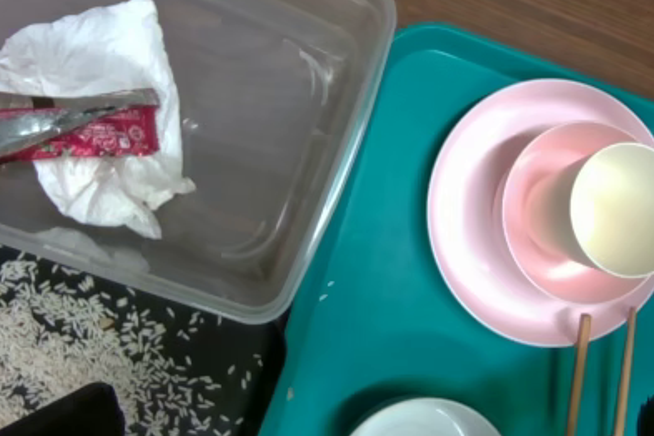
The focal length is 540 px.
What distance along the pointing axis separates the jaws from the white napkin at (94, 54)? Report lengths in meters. Roughly 0.258 m.
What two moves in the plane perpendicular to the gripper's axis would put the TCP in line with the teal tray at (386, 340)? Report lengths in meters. It's 0.002 m right and 0.166 m down in the gripper's frame.
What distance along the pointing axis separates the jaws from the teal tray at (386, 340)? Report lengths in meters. Roughly 0.231 m.
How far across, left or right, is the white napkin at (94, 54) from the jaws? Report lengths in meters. For the white napkin at (94, 54): 0.172 m left.
